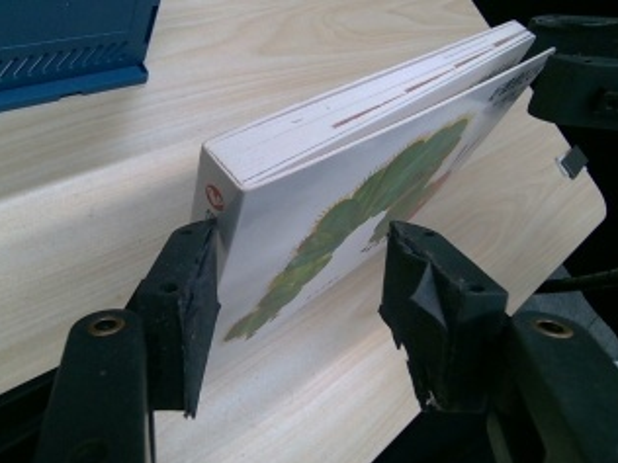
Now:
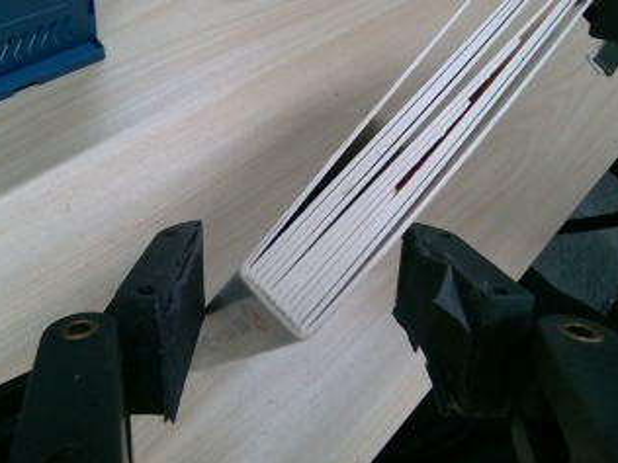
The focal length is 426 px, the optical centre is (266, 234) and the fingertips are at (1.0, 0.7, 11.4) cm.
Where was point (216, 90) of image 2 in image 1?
[240, 129]
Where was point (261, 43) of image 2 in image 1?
[285, 95]
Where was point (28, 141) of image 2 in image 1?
[65, 144]
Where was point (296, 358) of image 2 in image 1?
[280, 388]
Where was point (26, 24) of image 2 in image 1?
[90, 41]
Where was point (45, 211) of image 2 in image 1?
[71, 212]
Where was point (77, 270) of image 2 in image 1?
[91, 272]
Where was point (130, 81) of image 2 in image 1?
[165, 107]
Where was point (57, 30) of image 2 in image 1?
[113, 51]
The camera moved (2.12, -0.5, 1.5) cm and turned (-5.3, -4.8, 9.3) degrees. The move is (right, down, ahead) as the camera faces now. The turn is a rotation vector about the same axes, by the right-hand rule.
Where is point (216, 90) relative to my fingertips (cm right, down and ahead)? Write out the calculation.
In image 1: (240, 129)
Lens distortion: small
Without the rotation = (240, 129) rotated by (5.3, 4.8, -9.3) degrees = (255, 90)
Disparity in x = 255 − 216 = 39 px
Pixels from centre = 255 − 266 = -11 px
Depth = (focal length × move right − pixels from centre × move ahead) ÷ disparity = (426 × 2.12 − (-11) × 1.5) ÷ 39 = (903.12 − (-16.5)) ÷ 39 = 919.62 ÷ 39 = 23.6 cm
Right of the camera = (x − centre x) × depth ÷ focal length = (216 − 266) × 23.6 ÷ 426 = -2.8 cm
Down from the camera = (y − centre y) × depth ÷ focal length = (90 − 234) × 23.6 ÷ 426 = -8.0 cm
Offset = (right, down, depth) − fingertips = (-2.8, -8.0, 23.6) − (1.0, 0.7, 11.4) = (-3.8, -8.7, 12.2) cm
Between the fingers? no
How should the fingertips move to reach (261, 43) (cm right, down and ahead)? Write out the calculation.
In image 1: (285, 95)
Lens distortion: small
Without the rotation = (285, 95) rotated by (5.3, 4.8, -9.3) degrees = (295, 45)
Disparity in x = 295 − 261 = 34 px
Pixels from centre = 295 − 266 = 29 px
Depth = (focal length × move right − pixels from centre × move ahead) ÷ disparity = (426 × 2.12 − 29 × 1.5) ÷ 34 = (903.12 − 43.5) ÷ 34 = 859.62 ÷ 34 = 25.3 cm
Right of the camera = (x − centre x) × depth ÷ focal length = (261 − 266) × 25.3 ÷ 426 = -0.3 cm
Down from the camera = (y − centre y) × depth ÷ focal length = (43 − 234) × 25.3 ÷ 426 = -11.3 cm
Offset = (right, down, depth) − fingertips = (-0.3, -11.3, 25.3) − (1.0, 0.7, 11.4) = (-1.3, -12.0, 13.9) cm
Between the fingers? no
